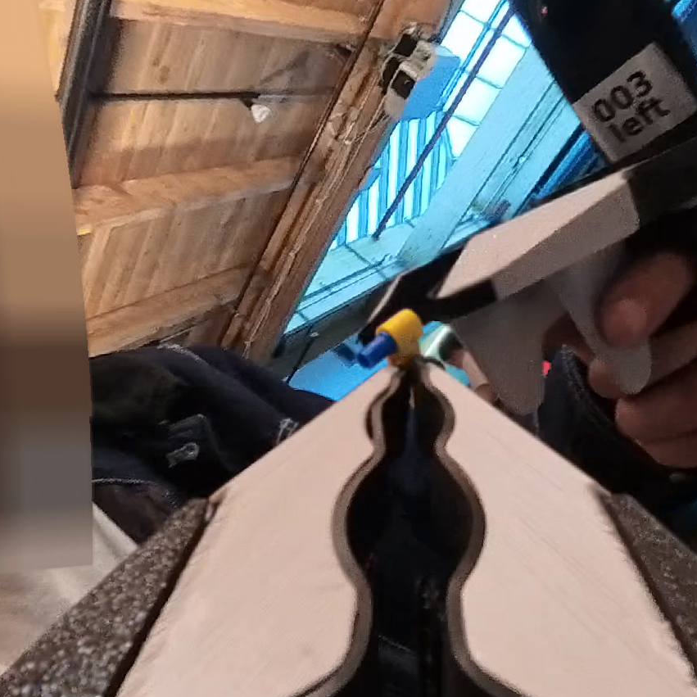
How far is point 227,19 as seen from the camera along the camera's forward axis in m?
3.968

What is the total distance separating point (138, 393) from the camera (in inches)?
17.99

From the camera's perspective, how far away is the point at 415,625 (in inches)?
15.94

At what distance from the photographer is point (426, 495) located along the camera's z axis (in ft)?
1.375
